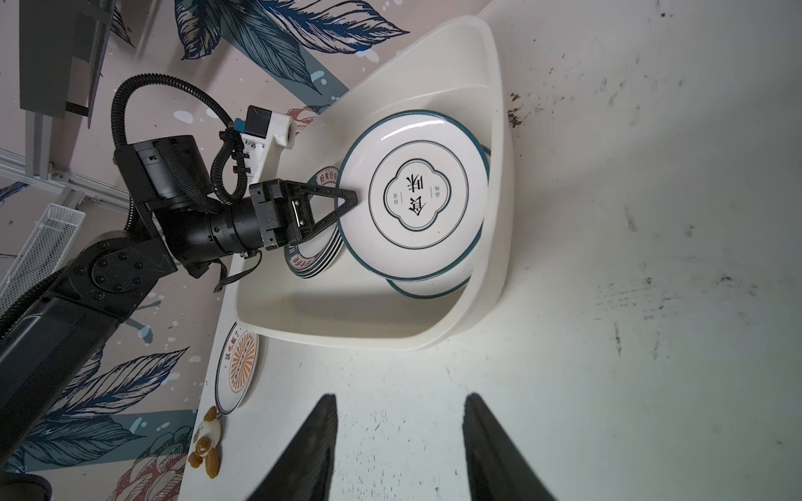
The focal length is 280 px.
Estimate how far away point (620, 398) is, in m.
0.191
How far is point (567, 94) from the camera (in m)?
0.281
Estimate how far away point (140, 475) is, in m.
0.616
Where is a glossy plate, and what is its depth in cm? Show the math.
Pixel: (416, 165)
Edges: (405, 281), (417, 110)
Span in pixels = sqrt((417 - 405)^2 + (281 - 110)^2) = 171 px
Physical span: about 18.4 cm
Distance = focal length * physical span / span in pixels = 280 * 18.4 / 171 = 30.1 cm
